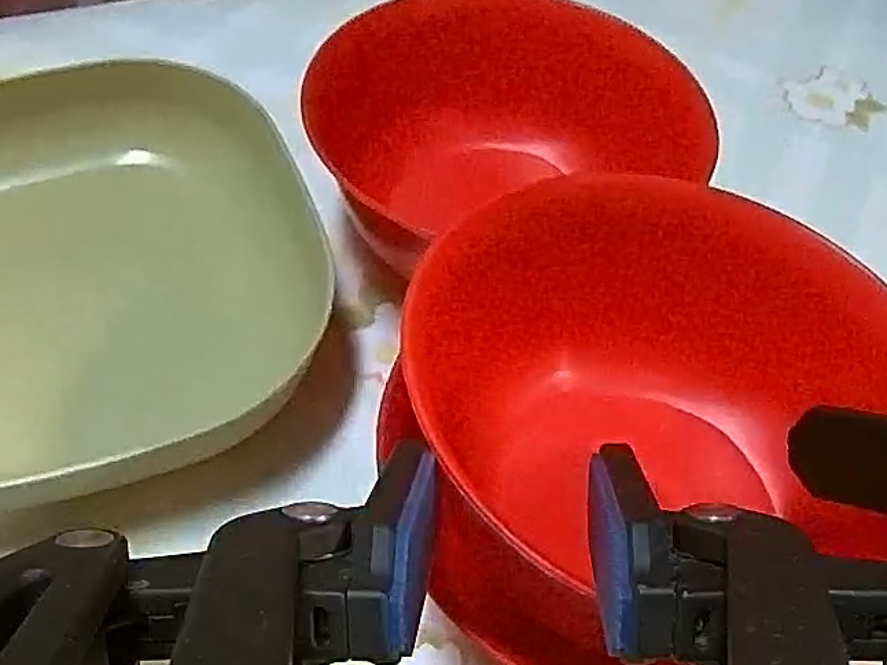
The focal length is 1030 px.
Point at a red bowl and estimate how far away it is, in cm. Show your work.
Location: (438, 103)
Edges: (322, 161), (669, 52)
Size in pixels = sqrt((669 - 322)**2 + (161 - 52)**2) = 364 px
Real size ~ 11.1 cm
Distance = focal length * real size / size in pixels = 1030 * 11.1 / 364 = 31.4 cm
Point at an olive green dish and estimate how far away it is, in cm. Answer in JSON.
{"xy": [63, 282], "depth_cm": 27.7}
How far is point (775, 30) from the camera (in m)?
0.430
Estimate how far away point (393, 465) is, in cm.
13.4
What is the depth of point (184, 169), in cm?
30.8
